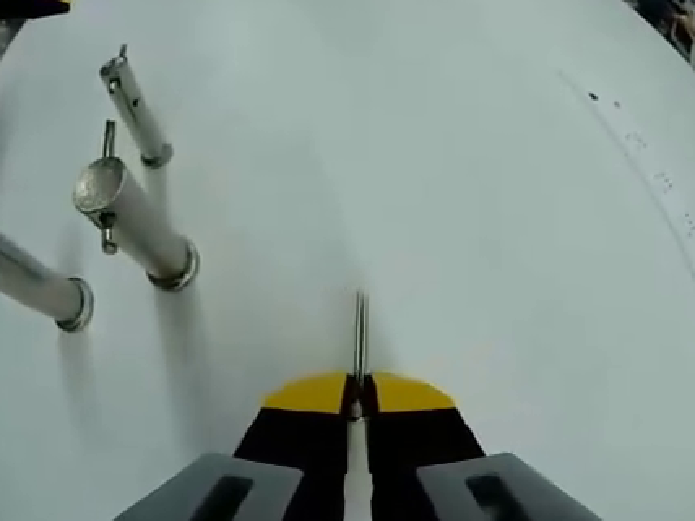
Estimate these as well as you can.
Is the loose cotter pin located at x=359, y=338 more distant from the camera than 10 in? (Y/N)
N
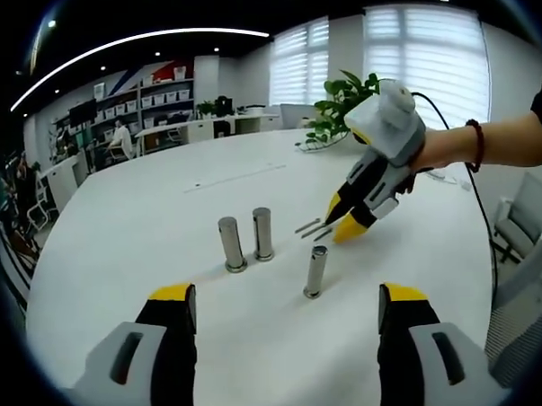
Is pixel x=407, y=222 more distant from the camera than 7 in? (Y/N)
Y
